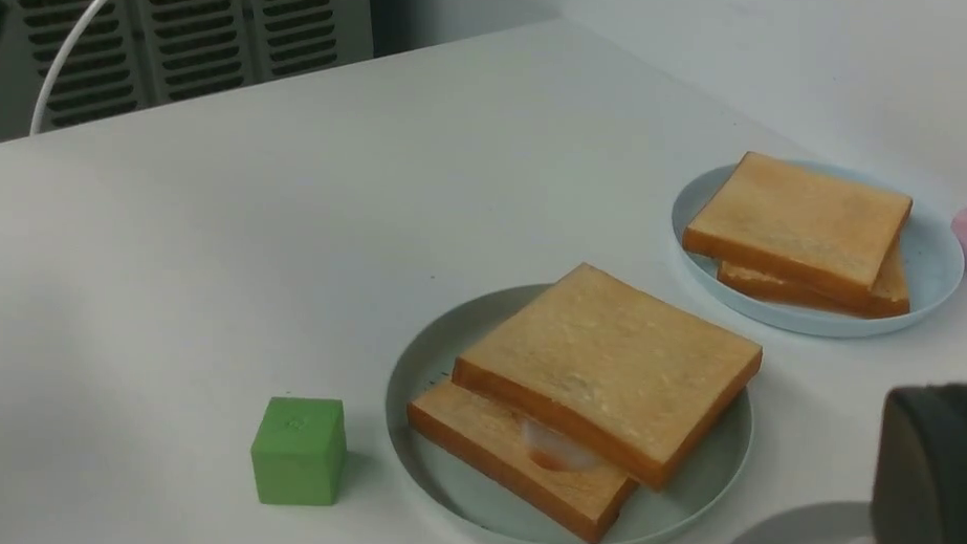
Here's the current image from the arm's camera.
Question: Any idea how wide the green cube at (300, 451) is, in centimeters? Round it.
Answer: 4

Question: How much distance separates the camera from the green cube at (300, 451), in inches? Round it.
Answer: 17

